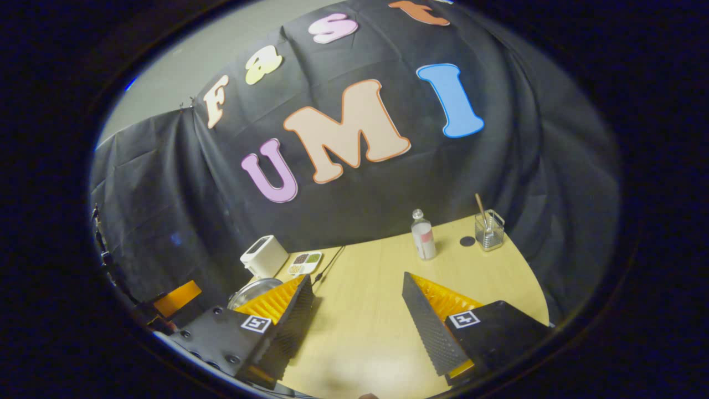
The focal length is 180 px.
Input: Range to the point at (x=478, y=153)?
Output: 487 millimeters or so.
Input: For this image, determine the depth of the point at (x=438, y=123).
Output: 477 millimeters, roughly.
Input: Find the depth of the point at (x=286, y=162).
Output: Roughly 643 millimeters.
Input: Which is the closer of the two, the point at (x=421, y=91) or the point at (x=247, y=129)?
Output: The point at (x=421, y=91), it seems.
